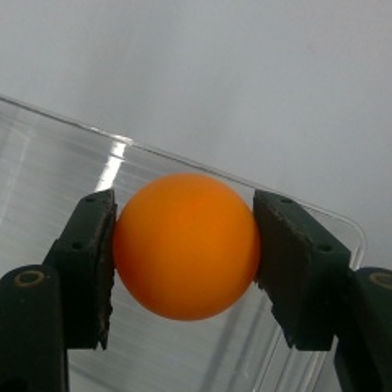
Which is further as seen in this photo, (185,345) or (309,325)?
(185,345)

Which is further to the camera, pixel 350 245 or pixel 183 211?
pixel 350 245

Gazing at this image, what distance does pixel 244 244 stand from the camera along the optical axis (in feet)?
0.261

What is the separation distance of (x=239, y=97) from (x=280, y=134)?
0.037 m

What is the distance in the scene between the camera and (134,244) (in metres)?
0.075

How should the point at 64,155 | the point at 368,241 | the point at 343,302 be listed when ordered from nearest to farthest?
the point at 343,302 < the point at 368,241 < the point at 64,155

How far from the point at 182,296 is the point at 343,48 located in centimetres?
22.2

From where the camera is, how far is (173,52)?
24.7cm

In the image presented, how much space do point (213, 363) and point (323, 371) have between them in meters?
0.067

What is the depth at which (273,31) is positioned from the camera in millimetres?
242

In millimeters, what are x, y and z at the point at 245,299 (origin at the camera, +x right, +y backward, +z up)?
(31, -232, -66)

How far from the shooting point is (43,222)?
0.811ft

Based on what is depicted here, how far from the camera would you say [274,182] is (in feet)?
0.773

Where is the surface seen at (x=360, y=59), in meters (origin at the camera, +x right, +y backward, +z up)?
(0.102, -0.236, 0.086)

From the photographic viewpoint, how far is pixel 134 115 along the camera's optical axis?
0.247m

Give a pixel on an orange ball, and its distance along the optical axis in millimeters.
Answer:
[185, 245], 72 millimeters

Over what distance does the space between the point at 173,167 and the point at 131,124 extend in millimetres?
43

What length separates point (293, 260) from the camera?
0.255 feet
